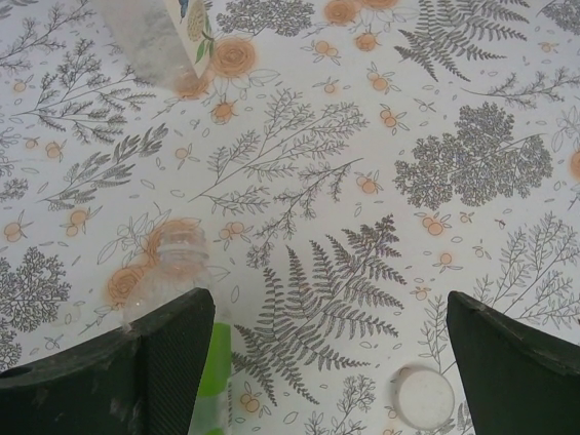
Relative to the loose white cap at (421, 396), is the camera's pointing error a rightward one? No.
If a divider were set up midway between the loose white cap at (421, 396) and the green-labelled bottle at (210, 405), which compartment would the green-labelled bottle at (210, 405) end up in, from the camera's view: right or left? Left.
